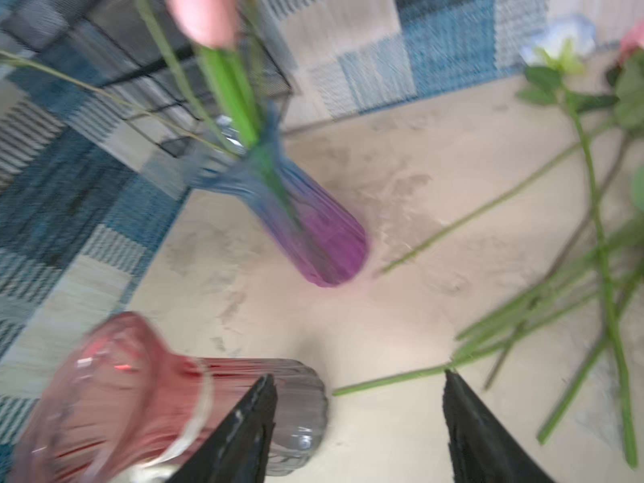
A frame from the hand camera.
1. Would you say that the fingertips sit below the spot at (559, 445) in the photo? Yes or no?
No.
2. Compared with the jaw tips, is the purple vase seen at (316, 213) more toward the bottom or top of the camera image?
The purple vase seen at (316, 213) is closer to the top edge than the jaw tips.
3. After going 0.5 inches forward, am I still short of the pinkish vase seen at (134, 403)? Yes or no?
yes
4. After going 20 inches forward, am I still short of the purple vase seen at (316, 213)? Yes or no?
no
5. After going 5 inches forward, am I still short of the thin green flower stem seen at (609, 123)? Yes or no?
yes
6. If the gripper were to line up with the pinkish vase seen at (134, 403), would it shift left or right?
left
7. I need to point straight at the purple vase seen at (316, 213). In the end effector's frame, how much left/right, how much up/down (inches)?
It's 1.7 inches left and 1.0 inches down.
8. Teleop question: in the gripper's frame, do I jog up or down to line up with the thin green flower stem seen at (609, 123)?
Move the gripper up.
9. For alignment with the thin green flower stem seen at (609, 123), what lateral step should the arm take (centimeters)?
Approximately 31.3 centimeters right.
